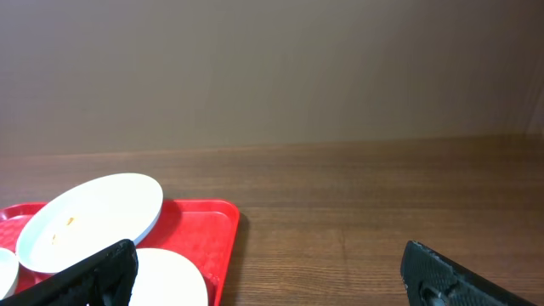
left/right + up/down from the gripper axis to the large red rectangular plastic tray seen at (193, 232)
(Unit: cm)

You'd move 10.5 cm to the left and 18.4 cm down.

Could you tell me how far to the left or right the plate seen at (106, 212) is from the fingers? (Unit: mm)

Just about 250 mm to the left.

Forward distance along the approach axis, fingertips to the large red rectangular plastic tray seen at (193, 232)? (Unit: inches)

About 8.8 in.

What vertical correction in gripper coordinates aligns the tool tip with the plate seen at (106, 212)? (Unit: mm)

The TCP, moving up or down in gripper coordinates to center on the plate seen at (106, 212), needs to go 185 mm down.

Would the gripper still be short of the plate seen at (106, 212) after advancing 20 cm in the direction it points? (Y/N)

Y

